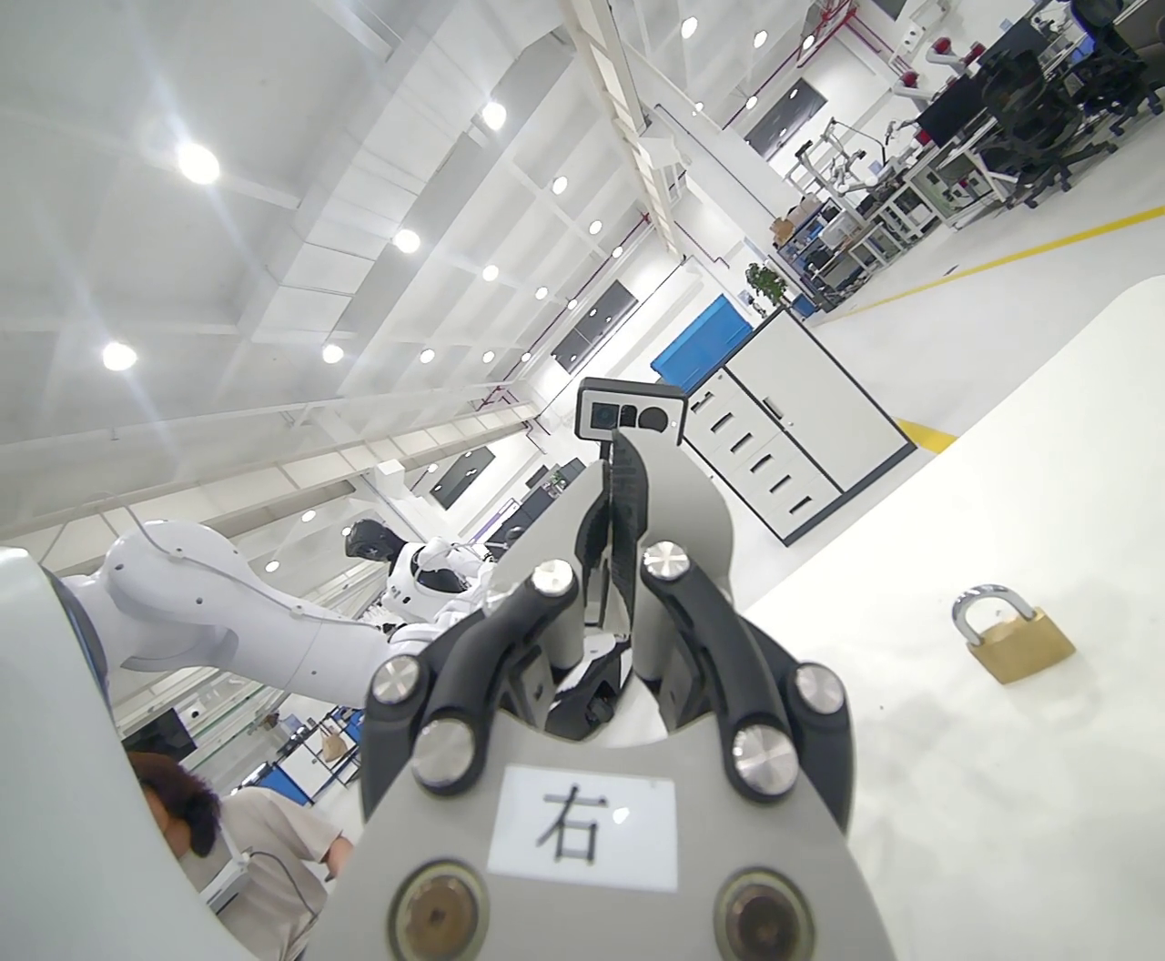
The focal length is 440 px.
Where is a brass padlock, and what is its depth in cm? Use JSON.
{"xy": [1025, 645], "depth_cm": 22.9}
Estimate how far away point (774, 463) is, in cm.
202.5
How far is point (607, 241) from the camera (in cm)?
690.4
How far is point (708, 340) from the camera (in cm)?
218.5
